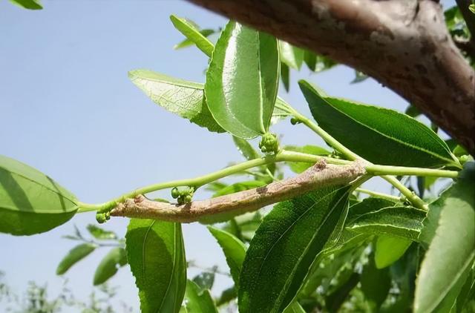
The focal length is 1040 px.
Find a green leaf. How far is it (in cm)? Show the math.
Location: (378, 131)
Edge pixels: (300, 88), (459, 165)
Apparent size = √((459 − 300)² + (165 − 88)²) = 177 px
Physical size ≈ 4.7 cm
Depth = focal length × physical size / apparent size = 1040 × 4.7 / 177 = 27.6 cm
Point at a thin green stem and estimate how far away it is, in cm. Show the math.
Location: (283, 157)
Edge pixels: (78, 205), (455, 172)
Apparent size = √((455 − 78)² + (205 − 172)²) = 378 px
Physical size ≈ 9.5 cm
Depth = focal length × physical size / apparent size = 1040 × 9.5 / 378 = 26.1 cm
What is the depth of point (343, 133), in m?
0.282
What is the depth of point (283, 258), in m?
0.273
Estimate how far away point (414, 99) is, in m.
0.184
